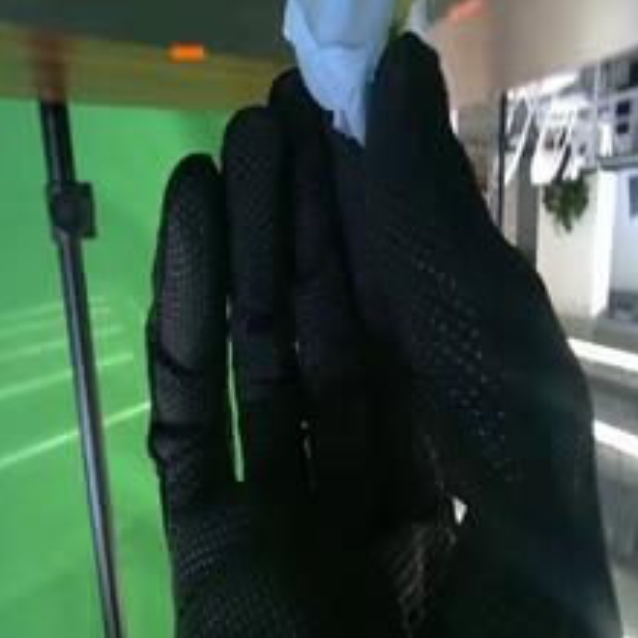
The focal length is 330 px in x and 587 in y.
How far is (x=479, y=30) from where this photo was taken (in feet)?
0.860

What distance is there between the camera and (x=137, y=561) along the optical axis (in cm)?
108.7

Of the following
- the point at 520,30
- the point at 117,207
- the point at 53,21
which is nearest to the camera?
the point at 53,21

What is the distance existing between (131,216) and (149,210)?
0.174 feet

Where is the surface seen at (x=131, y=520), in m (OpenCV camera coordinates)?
(-0.611, 0.370, 1.069)

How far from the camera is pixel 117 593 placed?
364mm

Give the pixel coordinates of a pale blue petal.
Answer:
(334, 59)

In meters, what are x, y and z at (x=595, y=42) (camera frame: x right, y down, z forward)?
(0.271, -0.153, 0.315)

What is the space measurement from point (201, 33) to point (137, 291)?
98.5 cm

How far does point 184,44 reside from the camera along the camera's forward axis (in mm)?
219

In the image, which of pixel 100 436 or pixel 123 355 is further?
pixel 123 355

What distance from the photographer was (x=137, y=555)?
108.6 centimetres

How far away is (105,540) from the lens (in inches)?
13.86

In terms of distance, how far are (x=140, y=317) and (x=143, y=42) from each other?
97.3cm

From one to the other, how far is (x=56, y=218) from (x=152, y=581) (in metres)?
1.041

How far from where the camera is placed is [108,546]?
1.162 ft

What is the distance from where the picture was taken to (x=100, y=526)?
346mm
